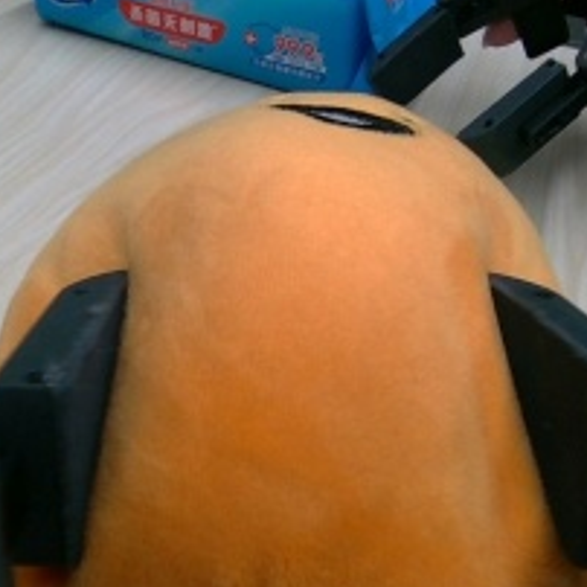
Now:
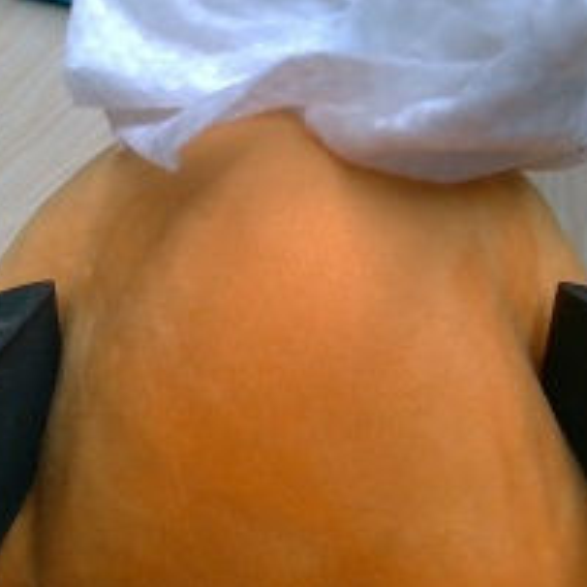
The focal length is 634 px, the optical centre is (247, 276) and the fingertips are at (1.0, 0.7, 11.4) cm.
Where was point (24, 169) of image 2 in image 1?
[45, 190]
